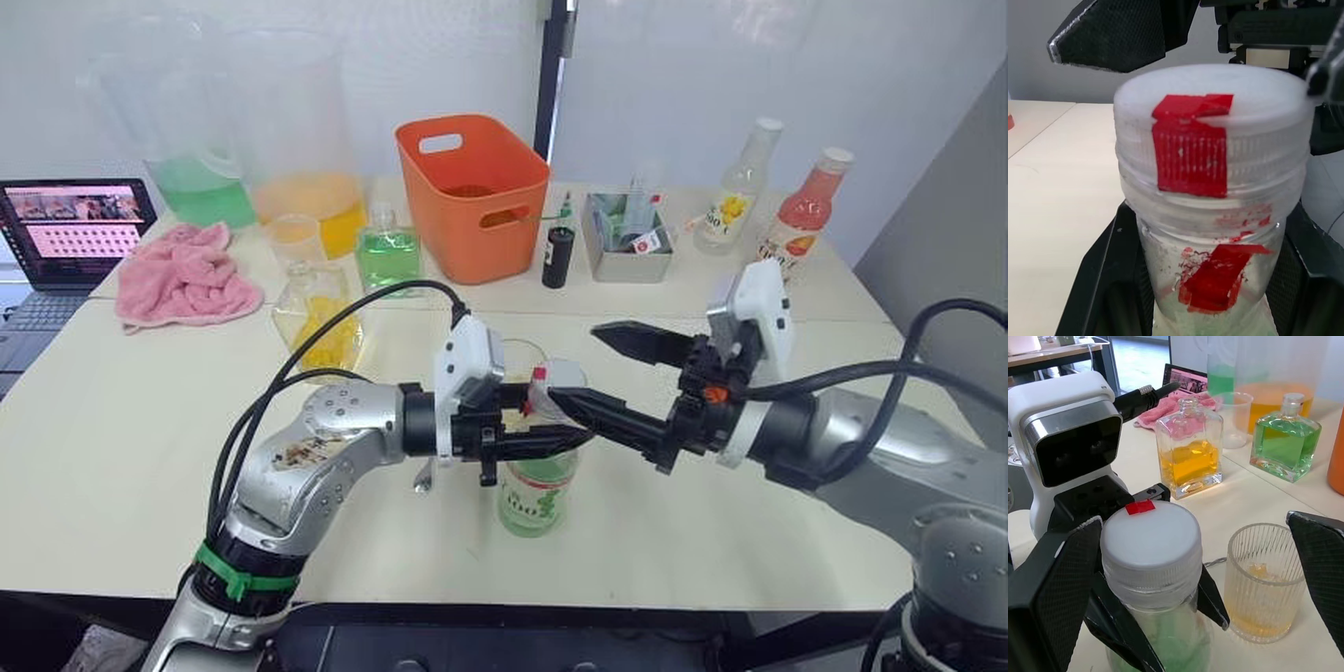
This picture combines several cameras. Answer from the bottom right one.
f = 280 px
Prompt: I need the actual distance from the point at (1122,498) to the point at (1168,439), not the on-screen one. Give it in mm.
Response: About 259 millimetres.

Prompt: From the camera, how far is the point at (1168,439)? Give it in mm.
Response: About 401 millimetres.

Prompt: Which is farther away in this picture, the point at (1122,498) or the point at (1281,376)?
Response: The point at (1281,376).

Prompt: does the point at (1298,444) sit closer to the lens than the point at (1216,357) does
Response: Yes.

Prompt: Would you say the point at (1174,525) lies more than 160 millimetres from where the camera is?
Response: No.

Prompt: Would you say the point at (1255,374) sits under 280 millimetres away from the camera?
Response: No.

